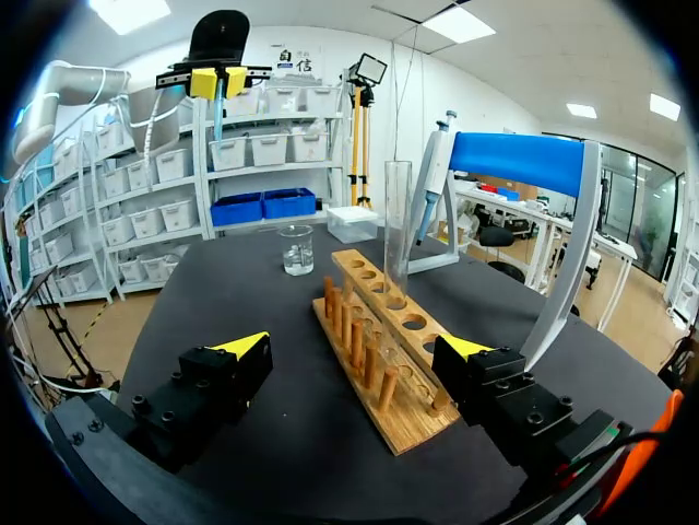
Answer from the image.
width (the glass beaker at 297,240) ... 5.5 cm
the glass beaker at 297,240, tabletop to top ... 8.0 cm
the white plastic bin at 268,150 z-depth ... 148.0 cm
